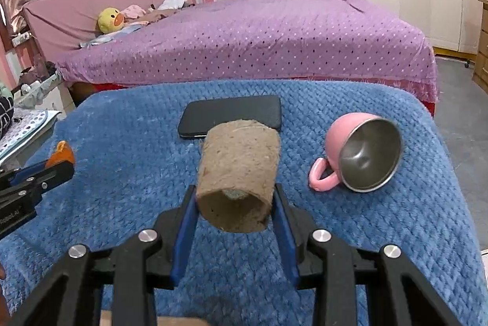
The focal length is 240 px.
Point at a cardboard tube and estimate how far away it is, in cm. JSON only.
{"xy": [237, 175], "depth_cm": 10.8}
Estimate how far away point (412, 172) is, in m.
0.219
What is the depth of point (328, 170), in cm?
26.1
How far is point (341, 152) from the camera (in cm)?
20.9
